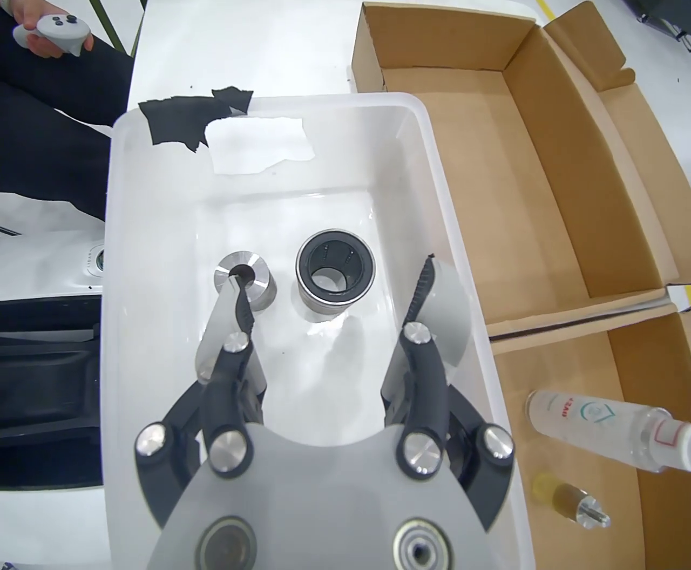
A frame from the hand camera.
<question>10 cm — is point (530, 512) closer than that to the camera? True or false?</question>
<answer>false</answer>
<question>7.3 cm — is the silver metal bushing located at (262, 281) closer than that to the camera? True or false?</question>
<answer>false</answer>
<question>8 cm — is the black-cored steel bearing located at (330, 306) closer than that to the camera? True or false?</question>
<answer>false</answer>
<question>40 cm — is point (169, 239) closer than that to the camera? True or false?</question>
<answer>true</answer>
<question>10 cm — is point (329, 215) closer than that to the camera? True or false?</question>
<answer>false</answer>
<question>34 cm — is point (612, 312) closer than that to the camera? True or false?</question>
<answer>true</answer>
